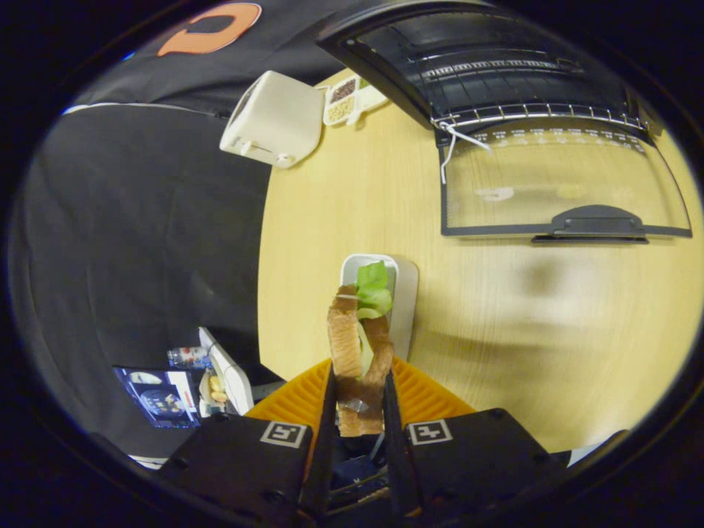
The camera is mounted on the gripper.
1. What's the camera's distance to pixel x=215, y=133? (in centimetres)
about 63.7 cm
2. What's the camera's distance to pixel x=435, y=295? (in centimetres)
about 24.5 cm
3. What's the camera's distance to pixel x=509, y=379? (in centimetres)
about 17.1 cm
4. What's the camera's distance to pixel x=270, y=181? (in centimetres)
about 50.0 cm
